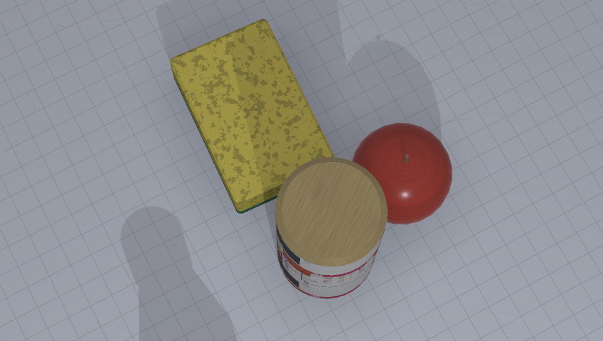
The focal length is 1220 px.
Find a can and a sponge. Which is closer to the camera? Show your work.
Can: at (329, 226), depth: about 70.9 cm
Sponge: at (249, 112), depth: about 82.0 cm
Compare the depths: 70.9 < 82.0
Answer: can
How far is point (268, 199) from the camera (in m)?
0.833
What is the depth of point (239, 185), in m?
0.806
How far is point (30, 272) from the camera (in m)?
0.823
